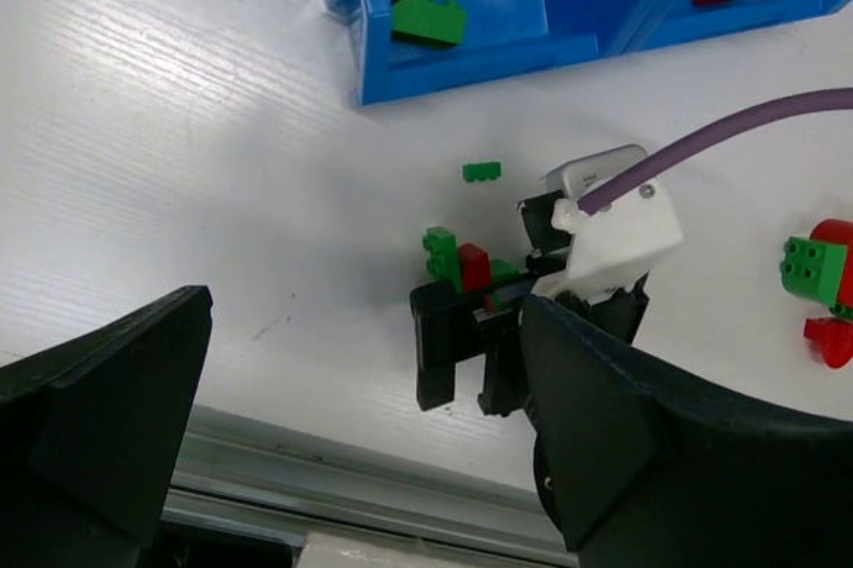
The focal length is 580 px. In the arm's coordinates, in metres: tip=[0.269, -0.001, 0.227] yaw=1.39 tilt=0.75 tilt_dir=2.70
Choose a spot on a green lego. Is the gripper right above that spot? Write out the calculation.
Green lego: pixel (812, 266)
Spot straight below the gripper: (296, 210)
Error right in the picture ≈ 0.379 m
Error up in the picture ≈ -0.046 m
Picture right, in the arm's axes = (cos(yaw), sin(yaw)) = (cos(1.39), sin(1.39)) = (0.180, 0.984)
Picture up, in the arm's axes = (-sin(yaw), cos(yaw)) = (-0.984, 0.180)
Move = error right × picture right + error up × picture up = 0.379 × (0.180, 0.984) + (-0.046) × (-0.984, 0.180) = (0.113, 0.365) m
Target = tip + move = (0.269, -0.001) + (0.113, 0.365) = (0.382, 0.364) m
Length of the move = √(0.113² + 0.365²) = 0.382 m
Lined up (within 0.02 m)? 0.382 ≥ 0.02, so no
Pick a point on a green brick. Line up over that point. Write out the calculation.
Green brick: pixel (430, 22)
Spot straight below the gripper: (296, 210)
Error right in the picture ≈ 0.072 m
Error up in the picture ≈ 0.109 m
Picture right, in the arm's axes = (cos(yaw), sin(yaw)) = (cos(1.39), sin(1.39)) = (0.180, 0.984)
Picture up, in the arm's axes = (-sin(yaw), cos(yaw)) = (-0.984, 0.180)
Move = error right × picture right + error up × picture up = 0.072 × (0.180, 0.984) + 0.109 × (-0.984, 0.180) = (-0.094, 0.090) m
Target = tip + move = (0.269, -0.001) + (-0.094, 0.090) = (0.175, 0.089) m
Length of the move = √((-0.094)² + 0.090²) = 0.130 m
Already lined up (within 0.02 m)? 0.130 ≥ 0.02, so no
